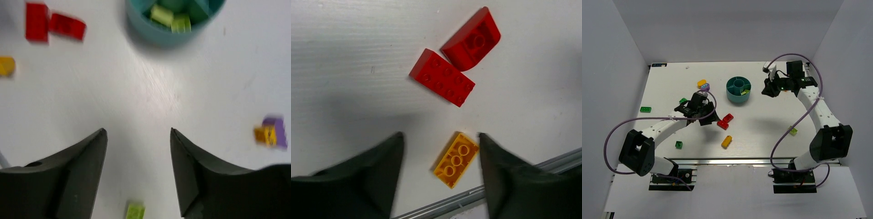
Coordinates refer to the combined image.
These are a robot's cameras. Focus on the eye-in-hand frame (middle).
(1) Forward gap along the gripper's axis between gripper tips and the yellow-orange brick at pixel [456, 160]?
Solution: Only counting the approach direction, the yellow-orange brick at pixel [456, 160] is forward of the fingertip plane by 1.4 inches.
